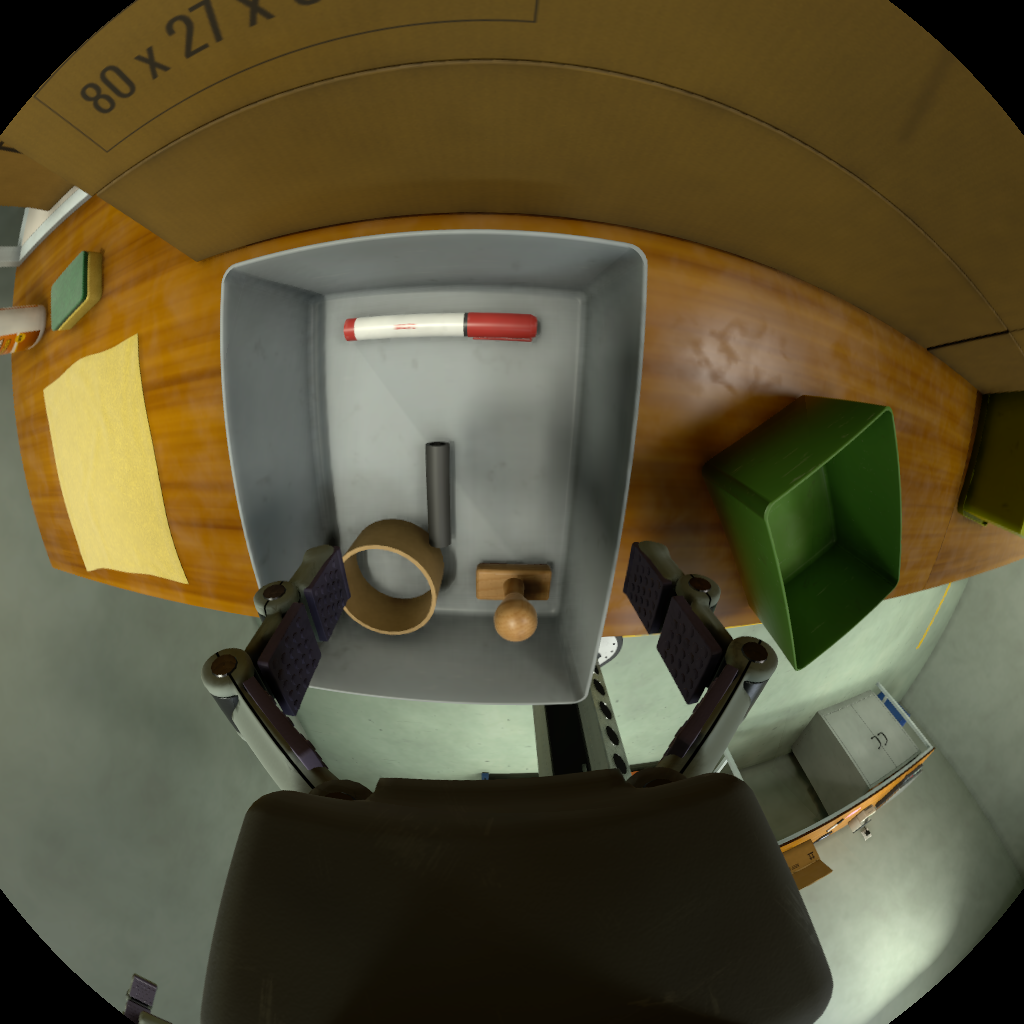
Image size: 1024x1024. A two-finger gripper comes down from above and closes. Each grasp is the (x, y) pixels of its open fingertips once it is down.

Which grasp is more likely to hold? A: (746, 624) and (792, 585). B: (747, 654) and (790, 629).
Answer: A

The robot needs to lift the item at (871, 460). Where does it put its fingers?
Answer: [[737, 589], [786, 559]]

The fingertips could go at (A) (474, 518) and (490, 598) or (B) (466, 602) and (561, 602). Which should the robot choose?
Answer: B

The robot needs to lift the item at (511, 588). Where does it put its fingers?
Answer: [[484, 609], [544, 603]]

